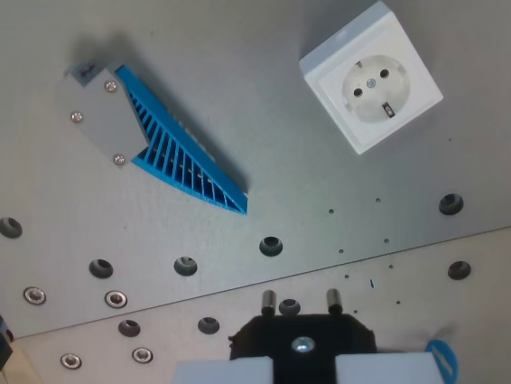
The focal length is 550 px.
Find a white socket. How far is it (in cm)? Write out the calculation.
Location: (367, 76)
Edges: (338, 31), (403, 125)
Size in pixels = sqrt((403 - 338)^2 + (125 - 31)^2) = 114 px
True size ≈ 7.0 cm
Depth = focal length * true size / size in pixels = 550 * 7.0 / 114 = 33.8 cm
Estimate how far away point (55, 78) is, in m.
0.363
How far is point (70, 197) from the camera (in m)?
0.403
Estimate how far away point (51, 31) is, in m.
0.350
